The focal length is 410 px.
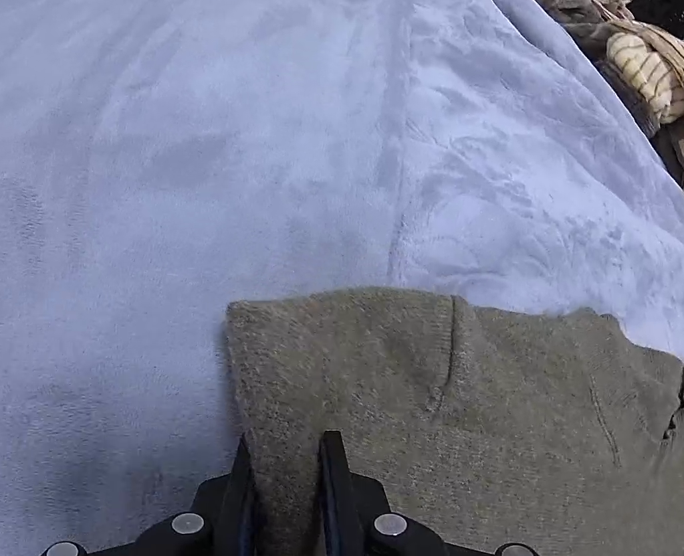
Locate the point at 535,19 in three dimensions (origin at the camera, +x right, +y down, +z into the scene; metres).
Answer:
(0.224, -0.298, 0.365)

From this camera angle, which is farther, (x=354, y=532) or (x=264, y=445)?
(x=264, y=445)

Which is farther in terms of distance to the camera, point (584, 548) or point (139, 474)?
point (584, 548)

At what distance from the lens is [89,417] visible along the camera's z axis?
0.101 metres

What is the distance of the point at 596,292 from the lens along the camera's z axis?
0.207 meters

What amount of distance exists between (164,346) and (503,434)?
0.395 ft

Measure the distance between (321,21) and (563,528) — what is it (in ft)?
0.946

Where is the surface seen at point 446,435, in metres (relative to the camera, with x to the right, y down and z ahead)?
(0.036, 0.051, 0.127)

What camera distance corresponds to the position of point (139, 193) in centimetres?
13.2

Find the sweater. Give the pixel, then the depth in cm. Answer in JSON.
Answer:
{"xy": [491, 415], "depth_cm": 13.6}

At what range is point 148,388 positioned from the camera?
0.367ft

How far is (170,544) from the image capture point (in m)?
0.058

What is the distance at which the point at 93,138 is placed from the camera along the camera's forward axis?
13.1 centimetres

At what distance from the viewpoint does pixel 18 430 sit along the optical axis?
0.089 m

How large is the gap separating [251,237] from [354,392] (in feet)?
0.210

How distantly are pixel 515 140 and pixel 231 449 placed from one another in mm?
239

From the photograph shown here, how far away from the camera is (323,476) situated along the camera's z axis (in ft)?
0.303

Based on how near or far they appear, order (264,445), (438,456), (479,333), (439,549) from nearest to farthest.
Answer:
(439,549), (264,445), (438,456), (479,333)
